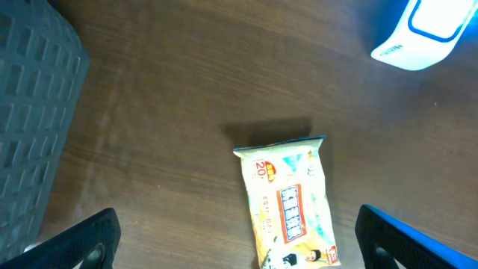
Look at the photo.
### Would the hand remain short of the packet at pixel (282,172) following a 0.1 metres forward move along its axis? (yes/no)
yes

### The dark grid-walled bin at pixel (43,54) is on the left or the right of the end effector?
left

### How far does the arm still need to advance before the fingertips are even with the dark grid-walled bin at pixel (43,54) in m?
0.178 metres

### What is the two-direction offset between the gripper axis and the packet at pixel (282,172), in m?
right: 0.062 metres and down: 0.129 metres

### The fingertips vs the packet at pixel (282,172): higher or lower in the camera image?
lower

